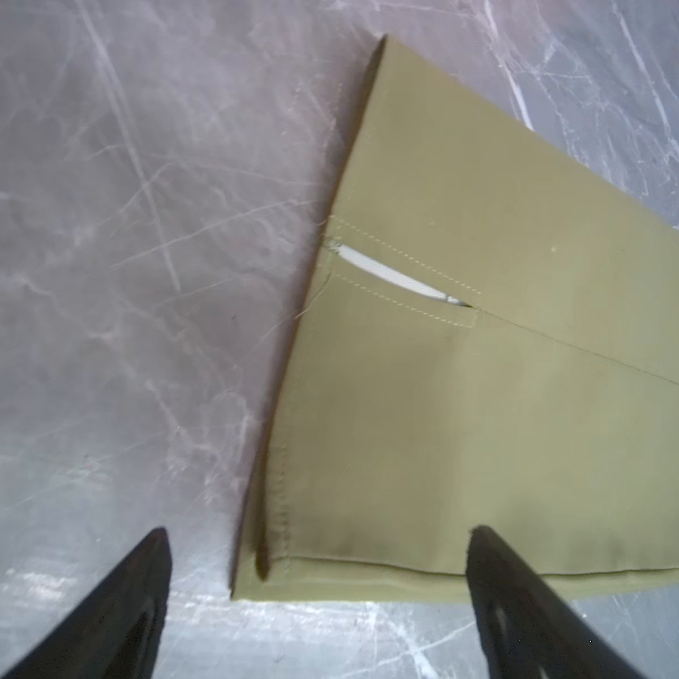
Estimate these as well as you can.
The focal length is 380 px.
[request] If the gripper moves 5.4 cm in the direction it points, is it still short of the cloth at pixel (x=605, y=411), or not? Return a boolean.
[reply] true
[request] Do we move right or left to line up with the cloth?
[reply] The answer is right.
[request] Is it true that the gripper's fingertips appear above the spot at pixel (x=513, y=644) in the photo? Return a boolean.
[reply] True.
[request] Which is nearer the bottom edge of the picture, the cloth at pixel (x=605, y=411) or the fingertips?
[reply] The fingertips are nearer the bottom of the picture than the cloth at pixel (x=605, y=411).
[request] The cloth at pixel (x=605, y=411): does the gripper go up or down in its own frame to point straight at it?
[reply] Shift down.
